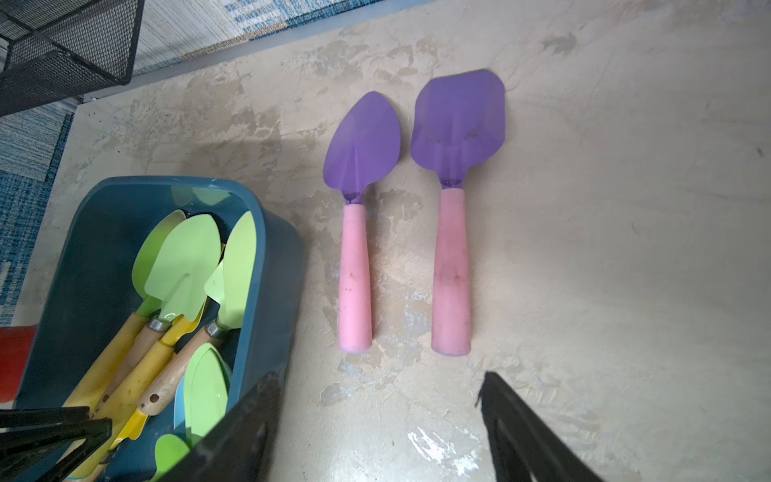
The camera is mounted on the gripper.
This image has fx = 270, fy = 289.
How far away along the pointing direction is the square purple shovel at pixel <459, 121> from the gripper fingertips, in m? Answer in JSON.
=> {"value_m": 0.146}
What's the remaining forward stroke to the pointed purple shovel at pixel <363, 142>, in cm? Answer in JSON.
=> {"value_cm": 16.8}
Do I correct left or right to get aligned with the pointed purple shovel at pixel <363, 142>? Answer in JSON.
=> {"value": "left"}
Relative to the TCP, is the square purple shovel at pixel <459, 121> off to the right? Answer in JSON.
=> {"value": true}
